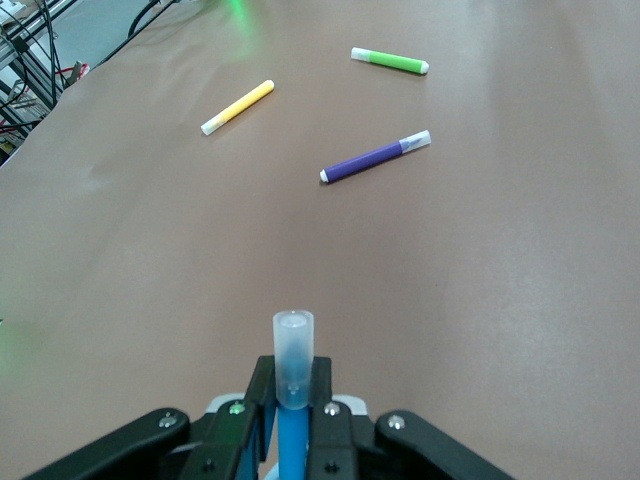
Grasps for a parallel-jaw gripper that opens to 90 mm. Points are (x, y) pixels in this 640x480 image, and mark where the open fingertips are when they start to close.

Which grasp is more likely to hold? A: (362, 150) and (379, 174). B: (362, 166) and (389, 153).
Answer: A

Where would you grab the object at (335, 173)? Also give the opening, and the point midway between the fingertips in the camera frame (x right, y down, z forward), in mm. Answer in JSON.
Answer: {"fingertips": [[362, 149], [380, 175]], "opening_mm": 51, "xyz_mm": [56, -91, 444]}

